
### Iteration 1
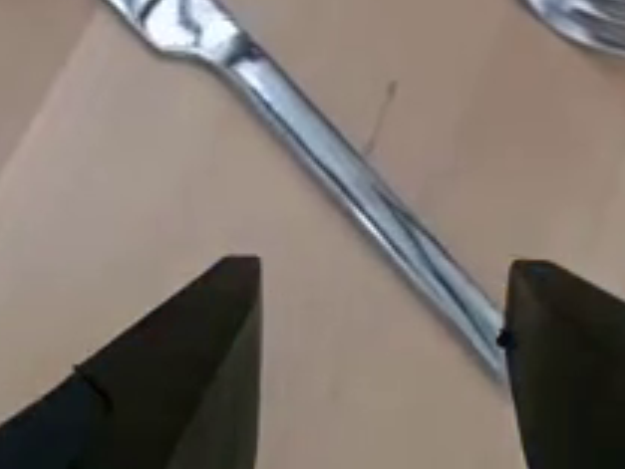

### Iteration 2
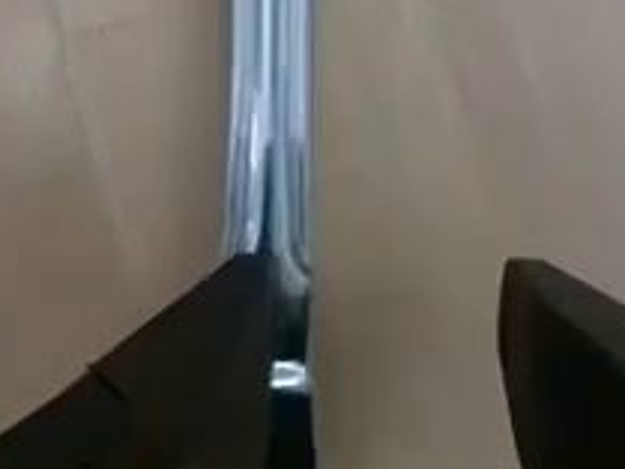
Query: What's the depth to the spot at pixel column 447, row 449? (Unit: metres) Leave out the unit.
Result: 0.122
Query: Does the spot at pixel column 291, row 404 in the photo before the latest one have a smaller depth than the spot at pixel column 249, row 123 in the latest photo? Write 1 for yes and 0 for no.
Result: 0
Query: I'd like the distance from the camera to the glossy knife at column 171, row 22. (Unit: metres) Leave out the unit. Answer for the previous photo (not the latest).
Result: 0.227
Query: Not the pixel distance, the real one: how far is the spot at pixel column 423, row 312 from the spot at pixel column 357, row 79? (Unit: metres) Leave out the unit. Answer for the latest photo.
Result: 0.030
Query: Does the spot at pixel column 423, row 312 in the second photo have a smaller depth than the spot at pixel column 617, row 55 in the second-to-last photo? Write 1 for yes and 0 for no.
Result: 1
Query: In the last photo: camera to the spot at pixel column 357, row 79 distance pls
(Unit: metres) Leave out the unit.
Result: 0.119
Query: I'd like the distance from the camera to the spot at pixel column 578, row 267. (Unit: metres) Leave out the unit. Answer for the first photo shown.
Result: 0.254
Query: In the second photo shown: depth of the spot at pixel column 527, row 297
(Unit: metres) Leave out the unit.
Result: 0.096
